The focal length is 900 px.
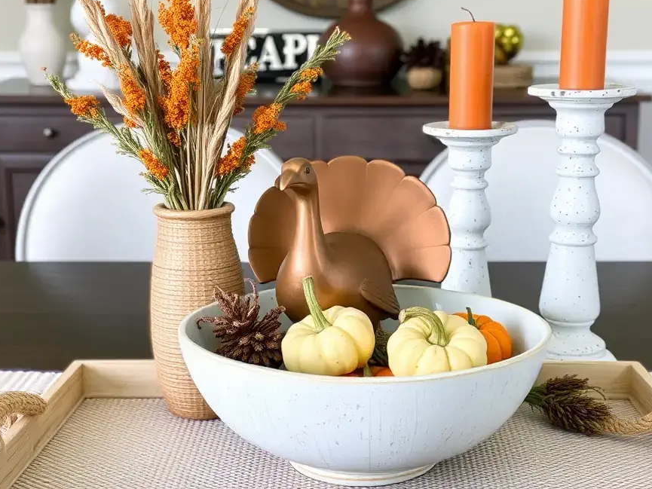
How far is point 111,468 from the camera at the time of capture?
69cm

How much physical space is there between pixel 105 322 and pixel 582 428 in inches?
24.2

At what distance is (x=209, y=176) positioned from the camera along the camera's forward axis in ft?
2.48

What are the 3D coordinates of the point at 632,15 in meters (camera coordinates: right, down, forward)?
(0.91, -0.68, 2.67)

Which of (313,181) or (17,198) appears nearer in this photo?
(313,181)

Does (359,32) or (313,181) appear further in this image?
(359,32)

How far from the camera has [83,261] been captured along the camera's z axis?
1.44 metres

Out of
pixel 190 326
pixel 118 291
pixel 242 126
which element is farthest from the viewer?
pixel 242 126

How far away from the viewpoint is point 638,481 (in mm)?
661

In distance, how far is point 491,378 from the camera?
602 millimetres

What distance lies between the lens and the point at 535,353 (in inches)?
24.9

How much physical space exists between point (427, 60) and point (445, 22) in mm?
310

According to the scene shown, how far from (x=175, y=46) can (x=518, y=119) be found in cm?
164

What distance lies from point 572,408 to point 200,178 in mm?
366

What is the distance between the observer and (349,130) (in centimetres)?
230

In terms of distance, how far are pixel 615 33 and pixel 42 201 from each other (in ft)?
6.08

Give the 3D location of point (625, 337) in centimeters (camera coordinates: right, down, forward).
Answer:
(35, 11, 104)

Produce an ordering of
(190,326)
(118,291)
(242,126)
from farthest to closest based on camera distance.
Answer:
(242,126) → (118,291) → (190,326)

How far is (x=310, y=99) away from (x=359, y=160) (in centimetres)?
151

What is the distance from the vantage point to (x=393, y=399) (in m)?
0.58

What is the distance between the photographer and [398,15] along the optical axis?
8.78 feet

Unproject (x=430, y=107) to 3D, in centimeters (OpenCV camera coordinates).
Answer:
(26, -34, 227)

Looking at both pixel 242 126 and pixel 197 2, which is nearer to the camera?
pixel 197 2
